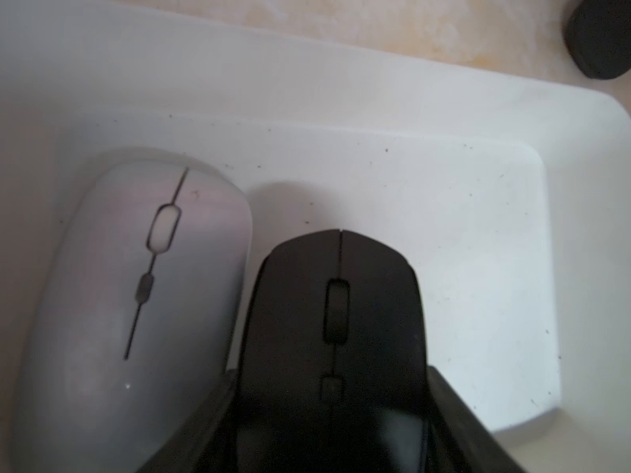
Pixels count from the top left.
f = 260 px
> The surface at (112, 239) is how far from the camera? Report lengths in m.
approximately 0.083 meters
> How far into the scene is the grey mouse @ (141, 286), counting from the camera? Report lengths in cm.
approximately 8.4 centimeters
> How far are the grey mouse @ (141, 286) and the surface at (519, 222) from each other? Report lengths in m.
approximately 0.191 meters
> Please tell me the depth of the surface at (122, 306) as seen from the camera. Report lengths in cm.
approximately 8.2 centimeters
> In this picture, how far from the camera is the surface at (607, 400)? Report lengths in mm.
approximately 126 millimeters
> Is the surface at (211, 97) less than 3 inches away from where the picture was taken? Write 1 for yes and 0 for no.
0
